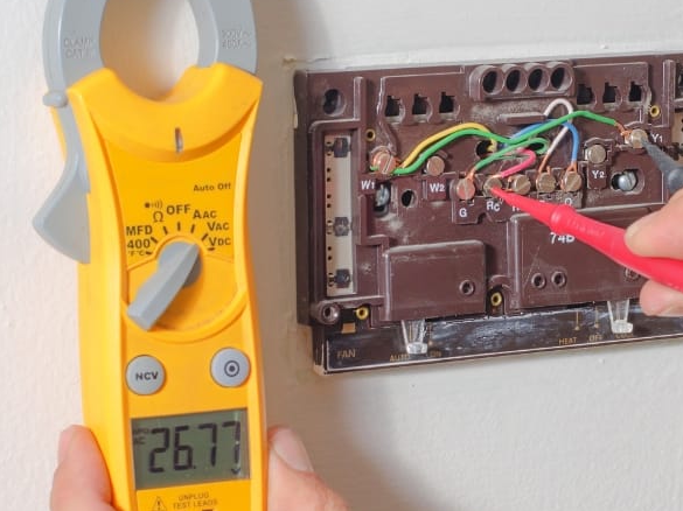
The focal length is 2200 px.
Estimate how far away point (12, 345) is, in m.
0.605
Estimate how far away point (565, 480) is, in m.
0.686
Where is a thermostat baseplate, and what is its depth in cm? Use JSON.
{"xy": [467, 237], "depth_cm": 64.5}
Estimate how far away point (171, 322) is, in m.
0.588
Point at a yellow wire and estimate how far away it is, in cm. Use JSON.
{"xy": [439, 137], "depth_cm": 63.5}
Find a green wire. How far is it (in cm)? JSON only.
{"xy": [500, 139], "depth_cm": 64.4}
